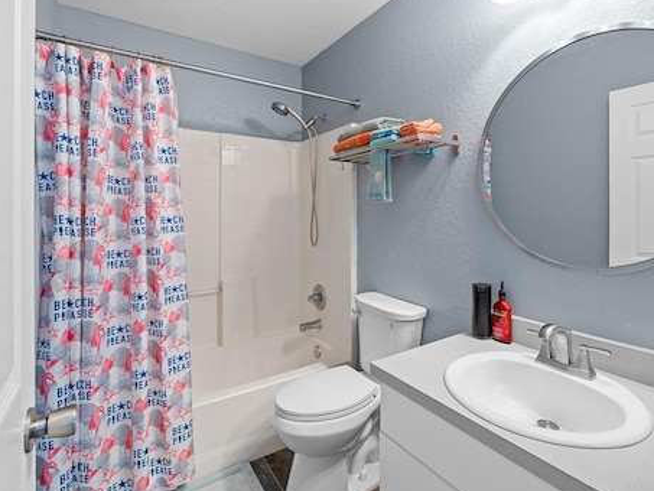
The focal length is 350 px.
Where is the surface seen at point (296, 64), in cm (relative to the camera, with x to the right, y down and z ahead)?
(-21, -135, 255)

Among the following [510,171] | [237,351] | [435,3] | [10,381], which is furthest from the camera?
[237,351]

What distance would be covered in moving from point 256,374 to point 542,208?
6.64ft

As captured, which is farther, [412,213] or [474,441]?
[412,213]

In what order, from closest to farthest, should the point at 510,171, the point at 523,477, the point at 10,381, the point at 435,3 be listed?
the point at 10,381 < the point at 523,477 < the point at 510,171 < the point at 435,3

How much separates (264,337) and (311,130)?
57.4 inches

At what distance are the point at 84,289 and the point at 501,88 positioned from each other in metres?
1.75

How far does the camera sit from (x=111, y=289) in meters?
1.50

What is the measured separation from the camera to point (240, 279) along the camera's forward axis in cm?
245

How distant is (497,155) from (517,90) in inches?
9.4

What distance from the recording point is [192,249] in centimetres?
230

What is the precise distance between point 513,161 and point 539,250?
342 mm

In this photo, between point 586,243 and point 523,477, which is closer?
point 523,477

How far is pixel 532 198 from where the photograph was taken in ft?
3.93

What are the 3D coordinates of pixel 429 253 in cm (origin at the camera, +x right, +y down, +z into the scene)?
(48, 3, 161)

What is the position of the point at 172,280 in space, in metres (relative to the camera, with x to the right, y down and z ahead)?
(-0.64, 0.14, 1.58)

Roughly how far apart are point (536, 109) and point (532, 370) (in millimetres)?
865

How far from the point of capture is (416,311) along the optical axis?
1604 mm

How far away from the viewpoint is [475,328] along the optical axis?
132cm

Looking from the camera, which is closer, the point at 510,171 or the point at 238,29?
the point at 510,171

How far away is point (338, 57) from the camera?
7.13 feet

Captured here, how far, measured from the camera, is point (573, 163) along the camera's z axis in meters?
1.08

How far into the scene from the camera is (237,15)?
192cm
